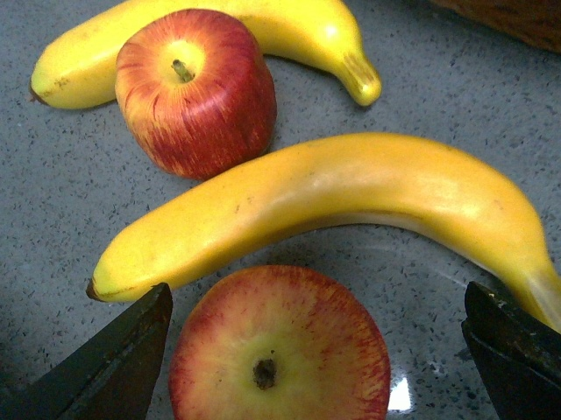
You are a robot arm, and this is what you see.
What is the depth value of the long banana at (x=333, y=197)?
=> About 13.8 cm
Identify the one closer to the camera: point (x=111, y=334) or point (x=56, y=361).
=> Point (x=111, y=334)
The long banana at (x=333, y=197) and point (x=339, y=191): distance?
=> About 0.3 cm
